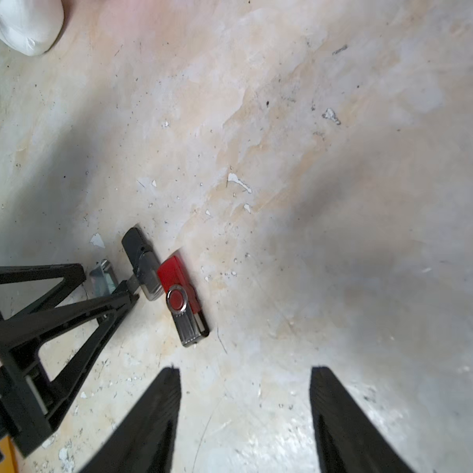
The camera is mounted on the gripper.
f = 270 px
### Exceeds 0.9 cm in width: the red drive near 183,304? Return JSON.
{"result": true}

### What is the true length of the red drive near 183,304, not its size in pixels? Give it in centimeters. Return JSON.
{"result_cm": 5.5}

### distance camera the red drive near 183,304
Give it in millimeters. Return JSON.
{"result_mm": 172}

